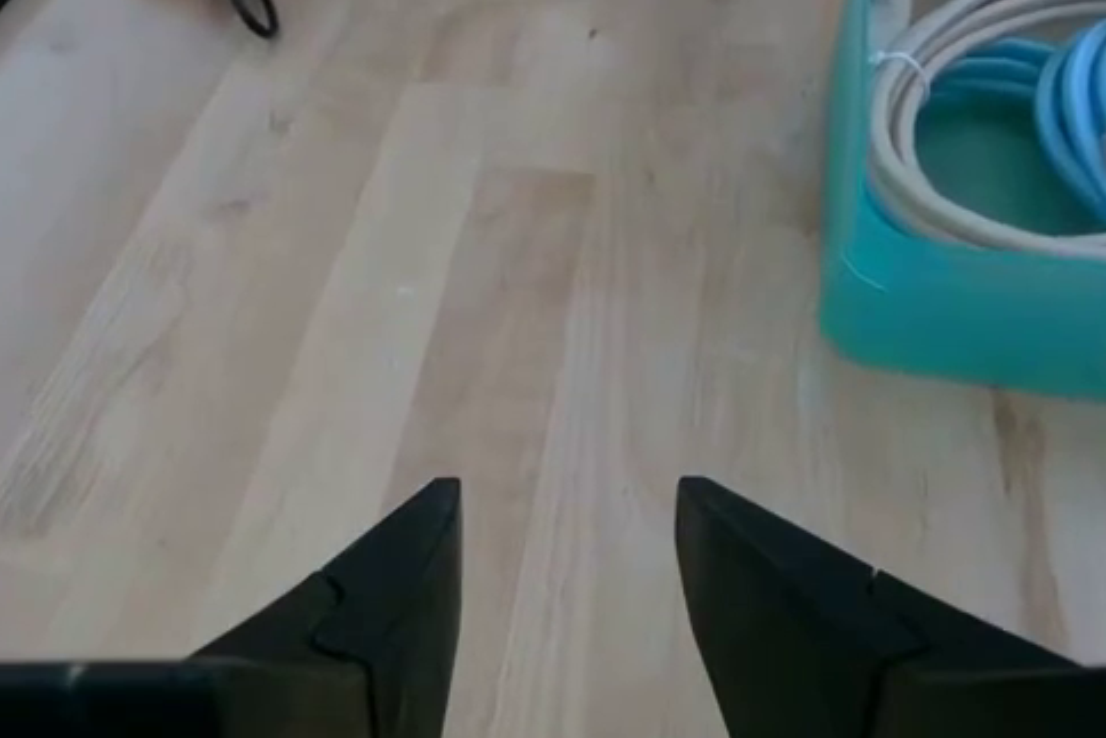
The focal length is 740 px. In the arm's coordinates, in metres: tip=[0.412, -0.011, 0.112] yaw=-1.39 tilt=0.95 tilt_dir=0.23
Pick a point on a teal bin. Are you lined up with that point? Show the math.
Teal bin: pixel (1040, 298)
Spot straight below the gripper: (563, 678)
Offset right in the picture ≈ 0.137 m
Offset up in the picture ≈ 0.087 m
Picture right, in the arm's axes = (cos(yaw), sin(yaw)) = (cos(-1.39), sin(-1.39)) = (0.180, -0.984)
Picture up, in the arm's axes = (-sin(yaw), cos(yaw)) = (0.984, 0.180)
Move = offset right × picture right + offset up × picture up = 0.137 × (0.180, -0.984) + 0.087 × (0.984, 0.180) = (0.110, -0.119) m
Target = tip + move = (0.412, -0.011) + (0.110, -0.119) = (0.522, -0.130) m
Length of the move = √(0.110² + (-0.119)²) = 0.162 m
Lined up (within 0.02 m)? 0.162 ≥ 0.02, so no
